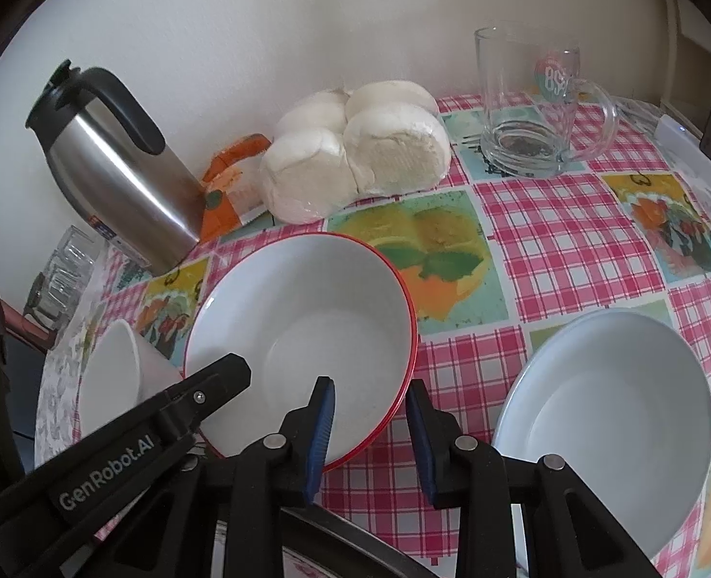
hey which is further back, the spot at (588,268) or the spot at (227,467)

the spot at (588,268)

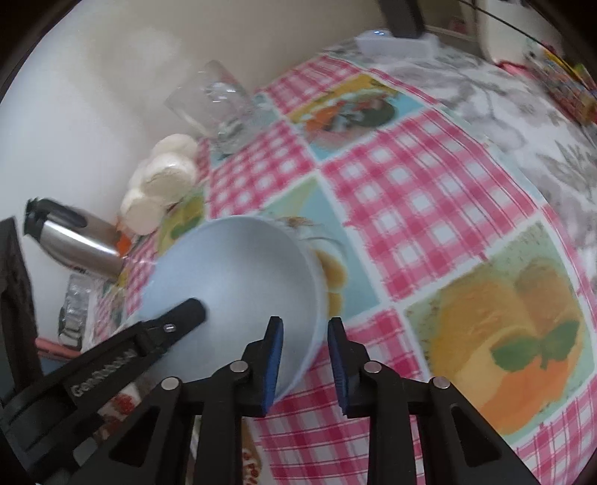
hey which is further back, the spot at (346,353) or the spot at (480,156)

the spot at (480,156)

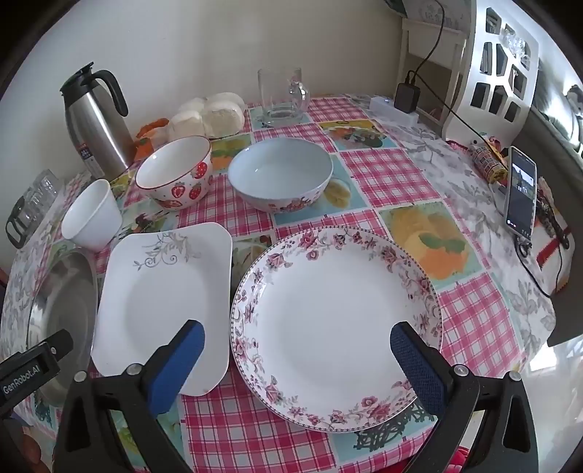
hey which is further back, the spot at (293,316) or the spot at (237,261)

the spot at (237,261)

